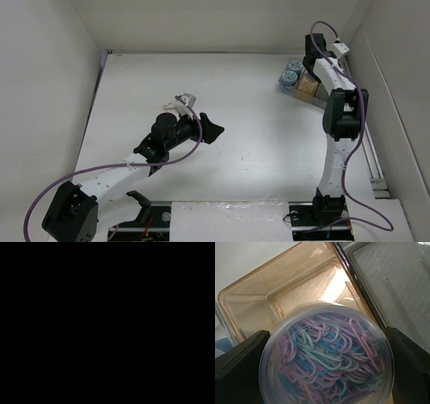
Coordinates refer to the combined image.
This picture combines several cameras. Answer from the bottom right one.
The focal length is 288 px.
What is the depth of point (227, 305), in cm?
17.5
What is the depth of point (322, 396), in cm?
12.1
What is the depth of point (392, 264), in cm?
22.3
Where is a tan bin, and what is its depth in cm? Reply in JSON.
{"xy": [276, 293], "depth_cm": 23.6}
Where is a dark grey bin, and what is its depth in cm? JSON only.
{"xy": [425, 275], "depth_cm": 22.0}
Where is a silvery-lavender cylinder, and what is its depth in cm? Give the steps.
Location: (327, 370)
Edges: (259, 371), (392, 371)
Size in pixels = 392 - 259 = 133 px
Physical size ≈ 5.8 cm
Distance from the camera = focal length · physical size / size in pixels = 288 · 5.8 / 133 = 12.6 cm
